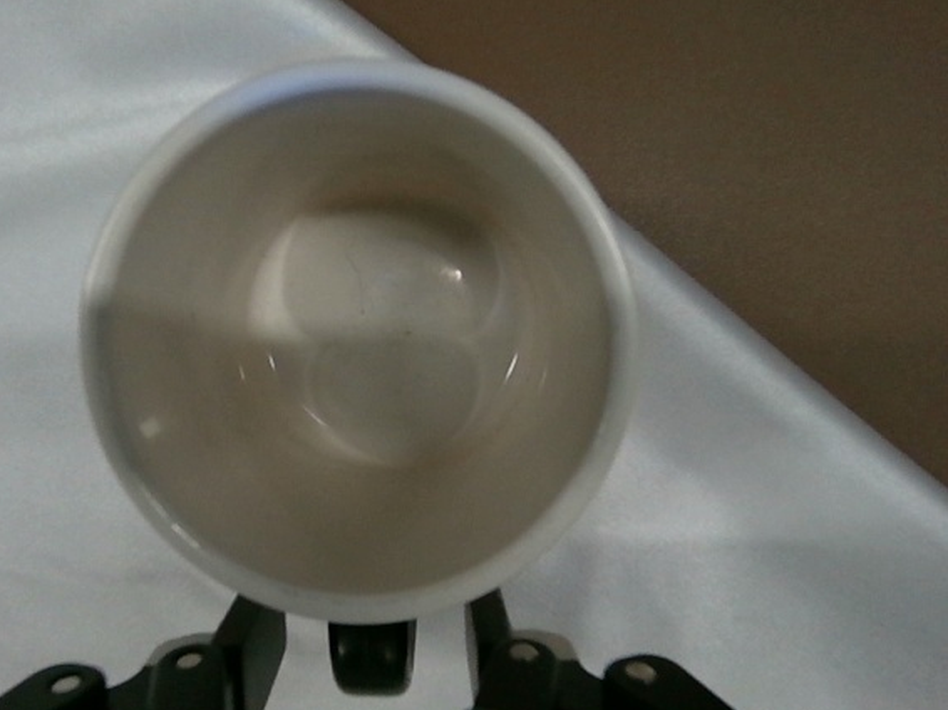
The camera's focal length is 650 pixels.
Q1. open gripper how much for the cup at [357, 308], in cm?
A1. Approximately 11.9cm.

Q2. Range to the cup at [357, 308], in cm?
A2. I'd estimate 18.5cm.

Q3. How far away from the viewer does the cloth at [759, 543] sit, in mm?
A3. The depth is 191mm.

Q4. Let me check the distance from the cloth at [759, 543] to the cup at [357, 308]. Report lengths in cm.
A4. Best guess: 13.7cm.

